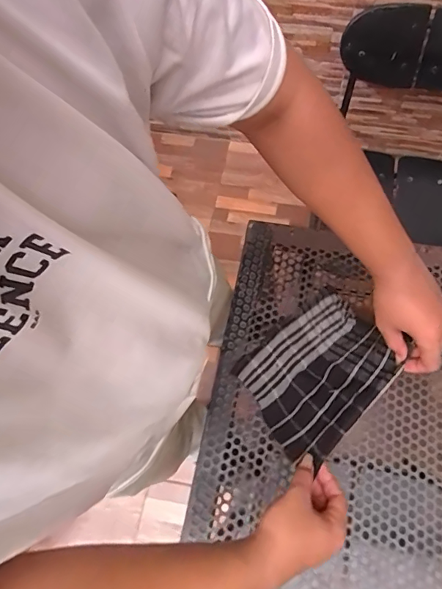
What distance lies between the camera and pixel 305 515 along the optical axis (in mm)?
461

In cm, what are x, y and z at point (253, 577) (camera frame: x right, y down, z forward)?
(3.3, 24.1, 41.5)

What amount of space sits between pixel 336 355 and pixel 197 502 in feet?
0.91

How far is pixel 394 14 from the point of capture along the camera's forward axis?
889mm

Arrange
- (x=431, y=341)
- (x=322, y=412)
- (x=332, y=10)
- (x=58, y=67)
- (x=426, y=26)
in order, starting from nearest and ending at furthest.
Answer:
(x=58, y=67), (x=431, y=341), (x=322, y=412), (x=426, y=26), (x=332, y=10)

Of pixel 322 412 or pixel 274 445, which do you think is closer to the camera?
pixel 322 412

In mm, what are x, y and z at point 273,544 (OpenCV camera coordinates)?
(53, 227, 435)

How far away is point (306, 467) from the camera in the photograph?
0.52 metres

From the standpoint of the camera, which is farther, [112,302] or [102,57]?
[112,302]

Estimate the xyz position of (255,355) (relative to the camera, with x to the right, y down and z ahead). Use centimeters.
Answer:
(5.8, 9.0, 69.0)

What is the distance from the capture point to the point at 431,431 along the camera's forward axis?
2.082 ft

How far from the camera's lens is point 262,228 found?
2.467 ft

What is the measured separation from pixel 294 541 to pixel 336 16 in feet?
3.76

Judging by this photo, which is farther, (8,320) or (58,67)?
(8,320)

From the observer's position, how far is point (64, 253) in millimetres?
253

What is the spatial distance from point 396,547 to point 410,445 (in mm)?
127

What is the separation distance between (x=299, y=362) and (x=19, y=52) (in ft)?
1.87

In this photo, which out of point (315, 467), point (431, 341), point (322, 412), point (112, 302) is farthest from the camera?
point (322, 412)

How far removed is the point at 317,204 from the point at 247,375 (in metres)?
0.34

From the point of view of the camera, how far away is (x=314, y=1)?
101.7 cm

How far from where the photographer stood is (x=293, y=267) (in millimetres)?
729

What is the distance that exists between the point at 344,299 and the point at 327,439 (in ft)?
0.75

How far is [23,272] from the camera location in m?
0.25
